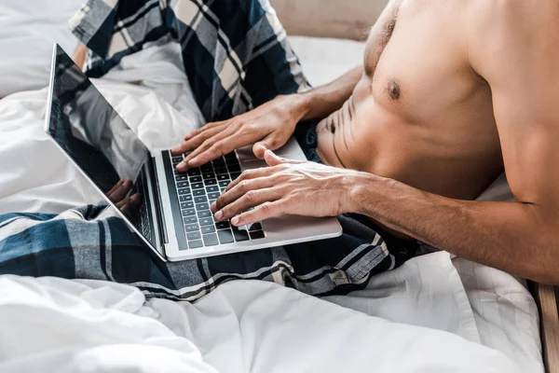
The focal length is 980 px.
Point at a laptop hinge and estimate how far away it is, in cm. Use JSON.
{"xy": [157, 200], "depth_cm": 122.4}
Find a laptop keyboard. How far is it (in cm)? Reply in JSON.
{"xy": [203, 197], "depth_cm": 122.5}
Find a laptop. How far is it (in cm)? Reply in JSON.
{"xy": [159, 181], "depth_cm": 125.3}
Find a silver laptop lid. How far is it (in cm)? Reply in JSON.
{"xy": [101, 145], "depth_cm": 116.8}
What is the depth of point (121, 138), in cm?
123.1
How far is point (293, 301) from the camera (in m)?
1.142
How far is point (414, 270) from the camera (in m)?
1.201
